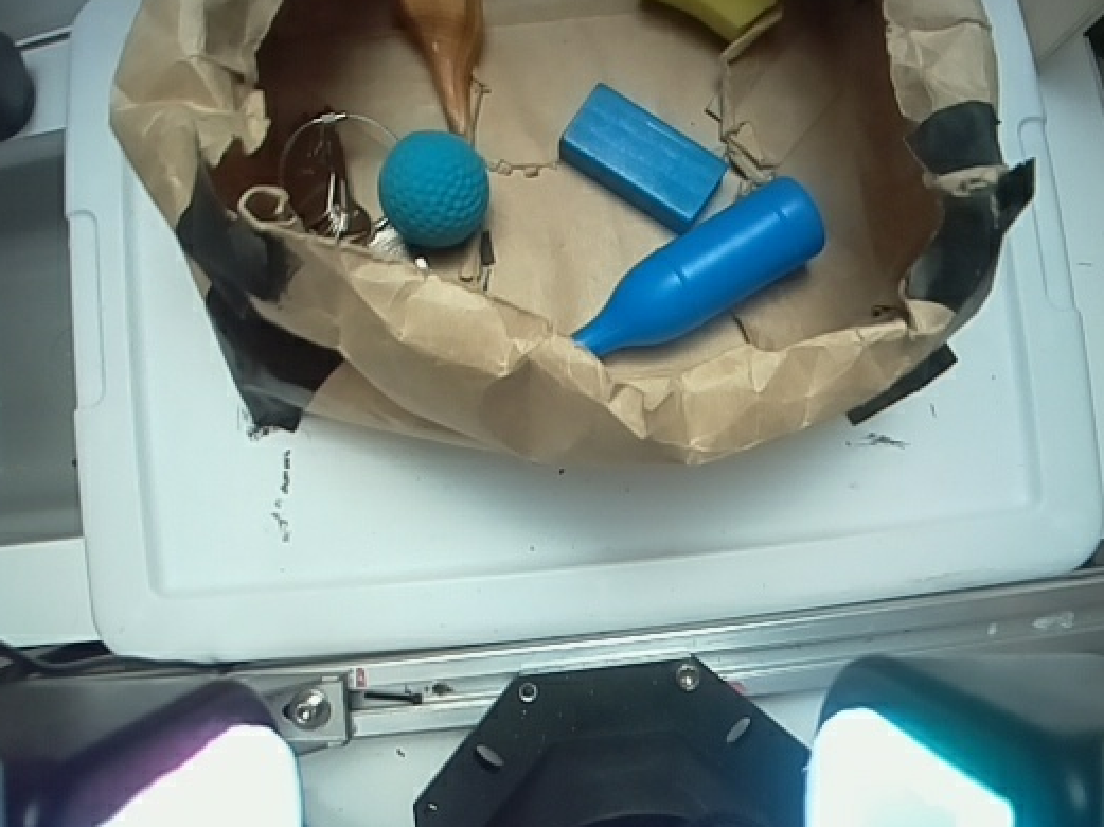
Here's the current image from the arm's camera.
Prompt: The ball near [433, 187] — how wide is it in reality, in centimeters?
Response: About 4.1 cm

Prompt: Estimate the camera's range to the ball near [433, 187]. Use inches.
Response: About 10.0 in

